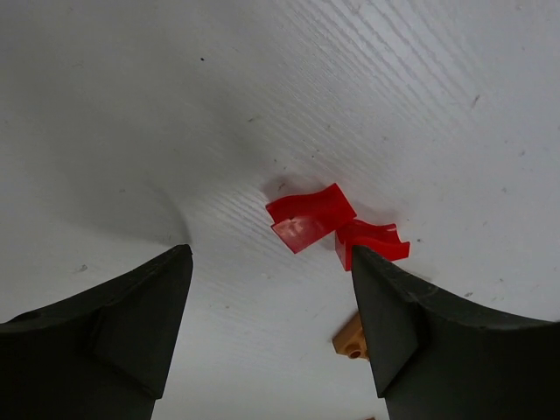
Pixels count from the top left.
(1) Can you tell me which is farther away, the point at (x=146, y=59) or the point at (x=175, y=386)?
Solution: point at (x=175, y=386)
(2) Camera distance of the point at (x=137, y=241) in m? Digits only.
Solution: 0.148
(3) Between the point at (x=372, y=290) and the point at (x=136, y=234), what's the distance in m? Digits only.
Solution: 0.099
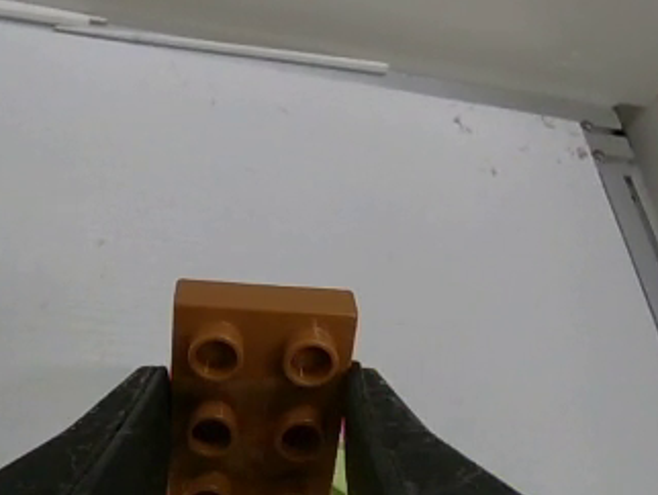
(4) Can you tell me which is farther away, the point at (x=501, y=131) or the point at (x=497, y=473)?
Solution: point at (x=501, y=131)
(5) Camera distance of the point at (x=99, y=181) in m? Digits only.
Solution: 0.427
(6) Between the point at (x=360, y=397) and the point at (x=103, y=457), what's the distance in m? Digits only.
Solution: 0.042
